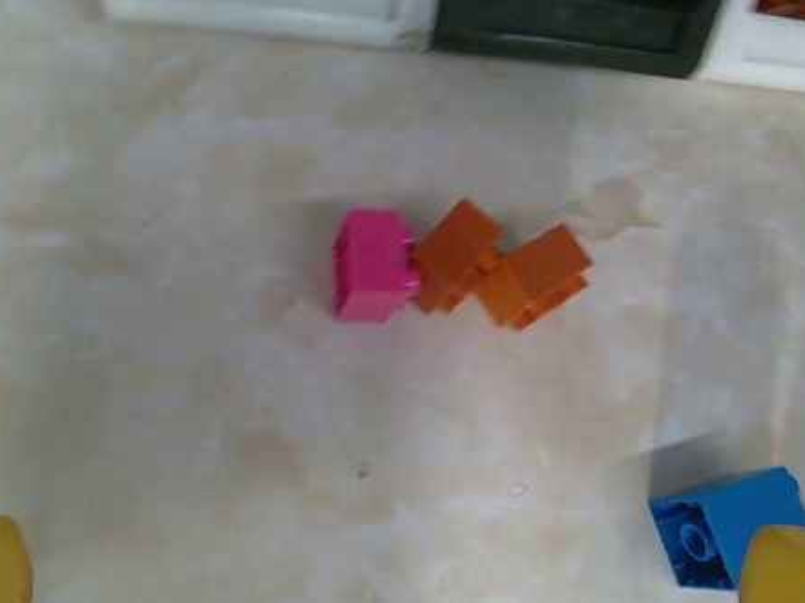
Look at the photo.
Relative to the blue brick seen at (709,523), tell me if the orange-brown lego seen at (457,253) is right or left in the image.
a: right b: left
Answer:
b
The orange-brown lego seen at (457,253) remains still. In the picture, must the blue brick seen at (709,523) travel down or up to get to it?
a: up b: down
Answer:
a
